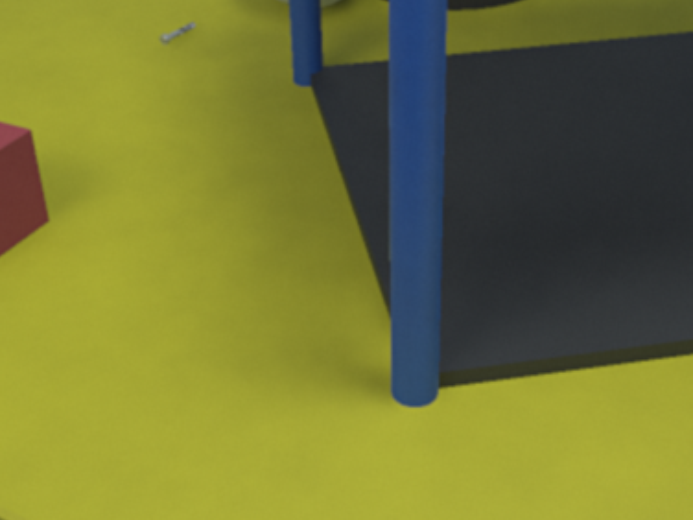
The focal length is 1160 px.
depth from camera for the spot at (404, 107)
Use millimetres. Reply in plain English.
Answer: The depth is 309 millimetres.
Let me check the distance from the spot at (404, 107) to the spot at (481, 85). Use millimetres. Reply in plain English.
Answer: I'd say 244 millimetres.
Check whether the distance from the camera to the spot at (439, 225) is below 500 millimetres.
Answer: yes
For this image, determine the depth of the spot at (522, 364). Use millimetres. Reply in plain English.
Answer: Around 374 millimetres.
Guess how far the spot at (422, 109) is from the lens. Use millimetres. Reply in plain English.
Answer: 309 millimetres, roughly.
